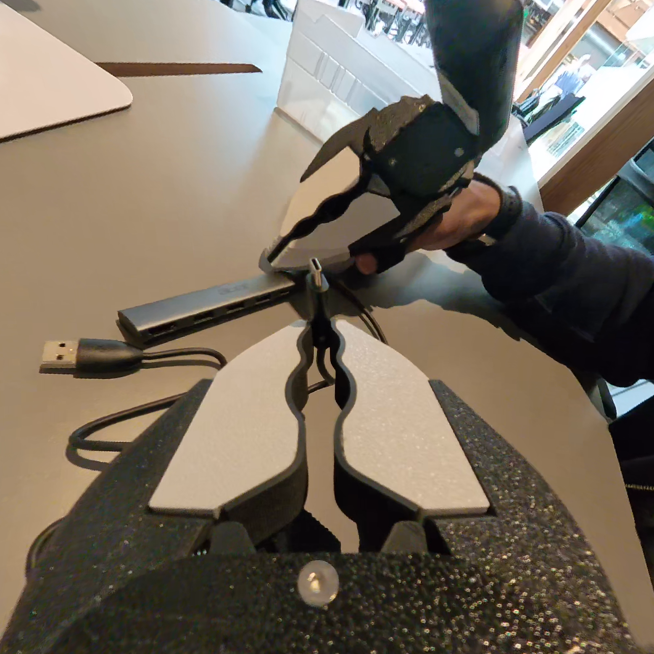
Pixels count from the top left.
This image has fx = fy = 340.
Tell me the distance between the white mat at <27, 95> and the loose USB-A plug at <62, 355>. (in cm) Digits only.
20.7
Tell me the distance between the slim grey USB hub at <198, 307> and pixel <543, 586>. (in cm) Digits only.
17.7
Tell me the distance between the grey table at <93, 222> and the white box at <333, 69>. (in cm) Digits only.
32.8
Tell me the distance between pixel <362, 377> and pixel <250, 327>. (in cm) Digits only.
12.9
